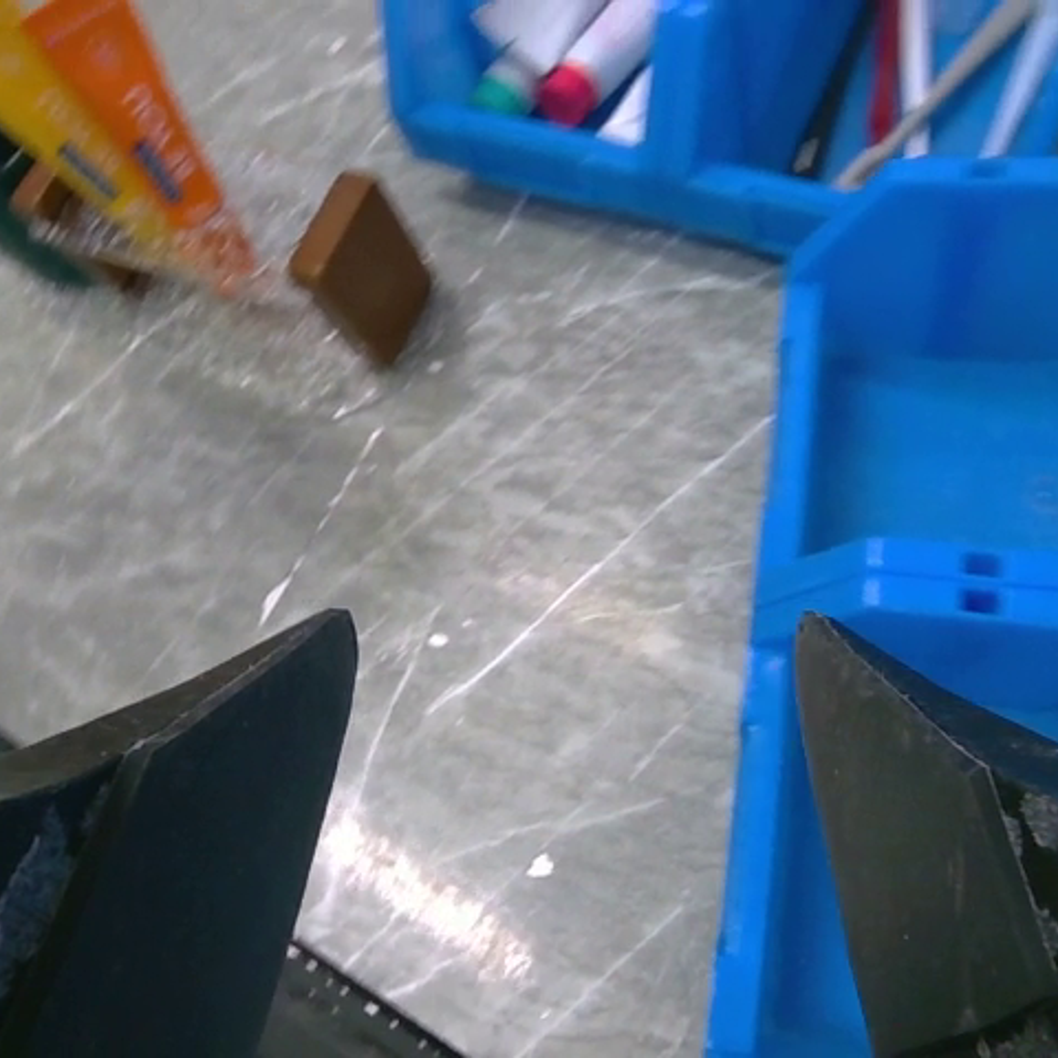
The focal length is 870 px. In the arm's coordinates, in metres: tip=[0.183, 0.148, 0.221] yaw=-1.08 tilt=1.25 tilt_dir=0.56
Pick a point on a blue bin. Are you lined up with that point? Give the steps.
Blue bin: pixel (739, 65)
Spot straight below the gripper: (706, 760)
Offset right in the image: about 0.034 m
Offset up in the image: about 0.296 m
Image right, in the arm's axes = (cos(yaw), sin(yaw)) = (cos(-1.08), sin(-1.08)) = (0.471, -0.882)
Image up, in the arm's axes = (-sin(yaw), cos(yaw)) = (0.882, 0.471)
Move = offset right * image right + offset up * image up = 0.034 * (0.471, -0.882) + 0.296 * (0.882, 0.471) = (0.277, 0.109) m
New position = tip + move = (0.183, 0.148) + (0.277, 0.109) = (0.460, 0.257) m
Distance to move = sqrt(0.277^2 + 0.109^2) = 0.298 m
Lined up (within 0.02 m)? 0.298 >= 0.02, so no
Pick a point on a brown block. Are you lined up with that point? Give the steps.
Brown block: pixel (355, 258)
Spot straight below the gripper: (706, 760)
Offset right in the image: about -0.140 m
Offset up in the image: about 0.215 m
Image right, in the arm's axes = (cos(yaw), sin(yaw)) = (cos(-1.08), sin(-1.08)) = (0.471, -0.882)
Image up, in the arm's axes = (-sin(yaw), cos(yaw)) = (0.882, 0.471)
Move = offset right * image right + offset up * image up = -0.140 * (0.471, -0.882) + 0.215 * (0.882, 0.471) = (0.124, 0.225) m
New position = tip + move = (0.183, 0.148) + (0.124, 0.225) = (0.307, 0.373) m
Distance to move = sqrt(0.124^2 + 0.225^2) = 0.257 m
Lined up (within 0.02 m)? 0.257 >= 0.02, so no
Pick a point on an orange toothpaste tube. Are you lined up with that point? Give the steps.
Orange toothpaste tube: pixel (95, 42)
Spot straight below the gripper: (706, 760)
Offset right in the image: about -0.216 m
Offset up in the image: about 0.268 m
Image right, in the arm's axes = (cos(yaw), sin(yaw)) = (cos(-1.08), sin(-1.08)) = (0.471, -0.882)
Image up, in the arm's axes = (-sin(yaw), cos(yaw)) = (0.882, 0.471)
Move = offset right * image right + offset up * image up = -0.216 * (0.471, -0.882) + 0.268 * (0.882, 0.471) = (0.135, 0.317) m
New position = tip + move = (0.183, 0.148) + (0.135, 0.317) = (0.318, 0.465) m
Distance to move = sqrt(0.135^2 + 0.317^2) = 0.345 m
Lined up (within 0.02 m)? 0.345 >= 0.02, so no
